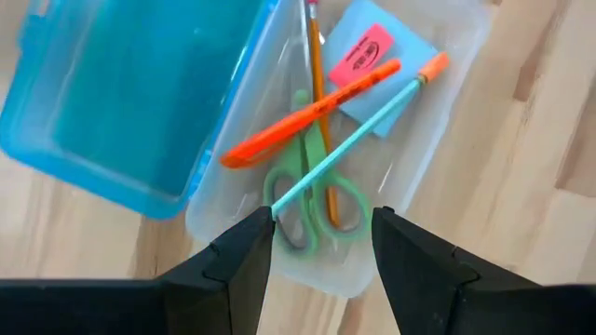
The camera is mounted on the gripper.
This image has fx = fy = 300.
### If the items were numbered upward starting from the bottom of the picture, which of the green pen @ column 358, row 135 or the orange pencil @ column 317, row 84 gets the smaller number?
the green pen

### If rows were numbered upward starting from the bottom edge, which of the pink eraser @ column 361, row 51 or the green pen @ column 358, row 135 would be in a higher-numbered row?
the pink eraser

### Suppose something hits the orange pencil @ column 317, row 84 on the side next to the blue lid @ column 130, row 93. Does the orange pencil @ column 317, row 84 move right or left in the image?
right

### Of the blue lid @ column 130, row 93 and the pink eraser @ column 361, row 51, how many sit further right in the photo than the pink eraser @ column 361, row 51: one or none?
none

